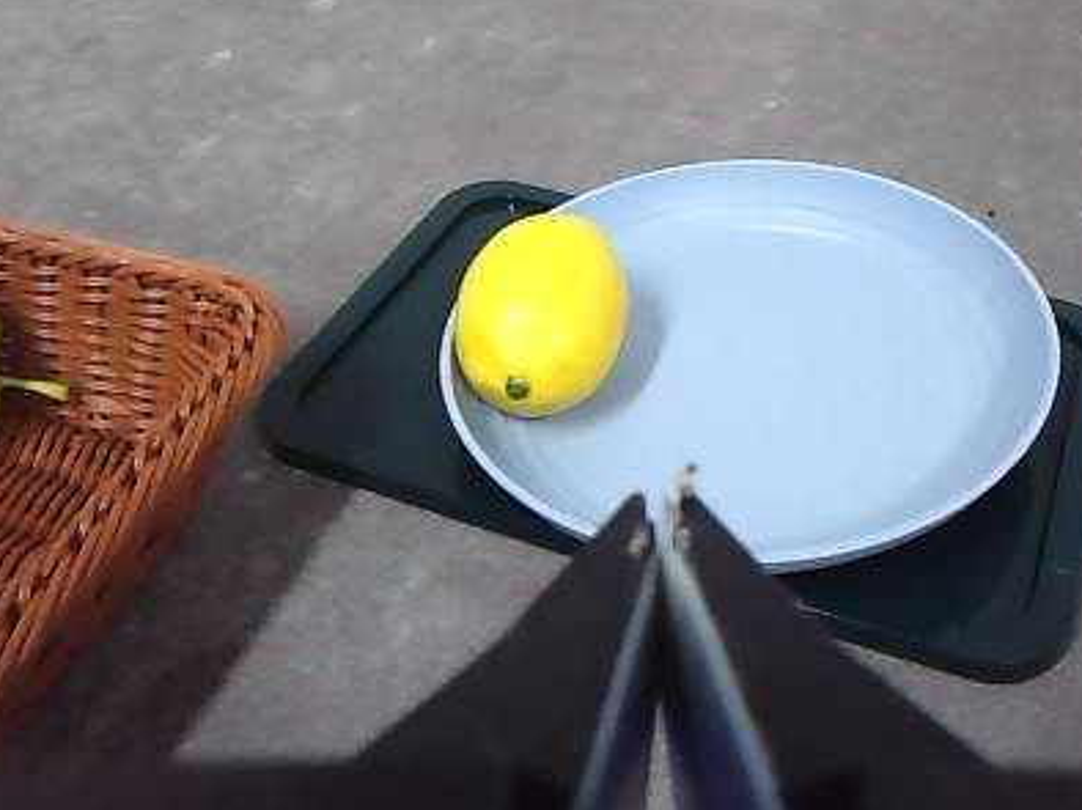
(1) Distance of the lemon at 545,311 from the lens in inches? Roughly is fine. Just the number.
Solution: 15
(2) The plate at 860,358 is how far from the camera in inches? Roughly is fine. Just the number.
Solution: 17
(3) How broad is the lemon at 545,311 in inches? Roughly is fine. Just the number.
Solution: 2
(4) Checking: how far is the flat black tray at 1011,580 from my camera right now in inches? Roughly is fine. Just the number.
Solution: 14
